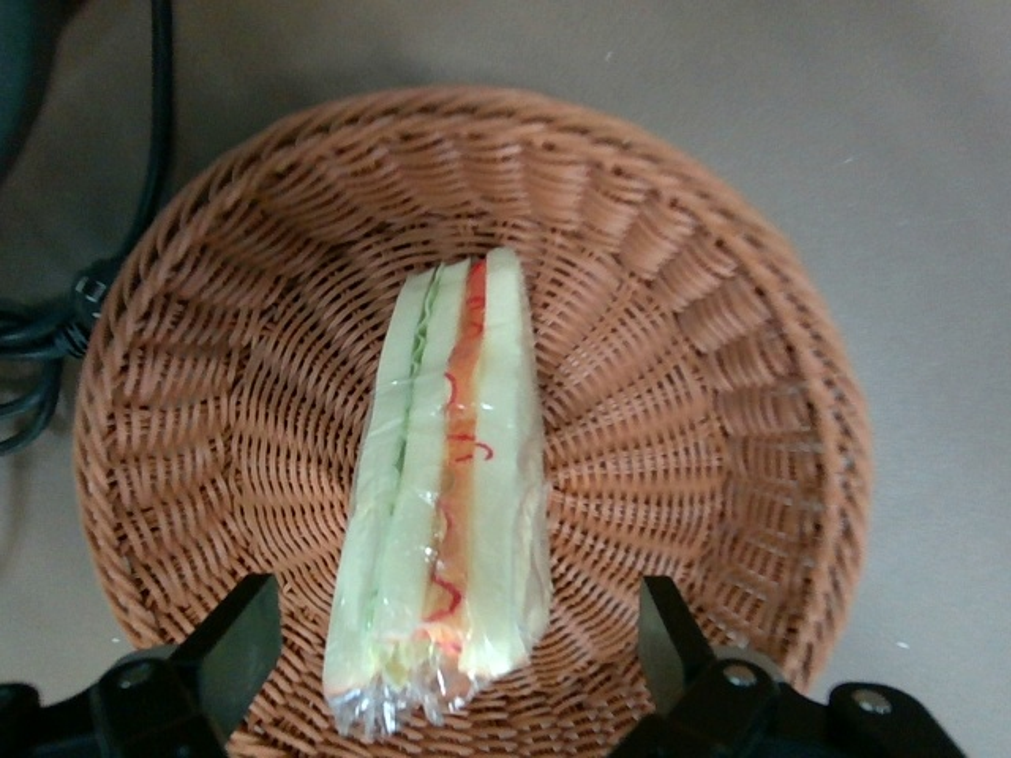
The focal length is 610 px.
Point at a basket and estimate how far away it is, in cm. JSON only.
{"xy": [706, 422], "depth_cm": 25.1}
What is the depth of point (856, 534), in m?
0.21
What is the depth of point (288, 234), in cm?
23.8
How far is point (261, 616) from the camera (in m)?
0.14
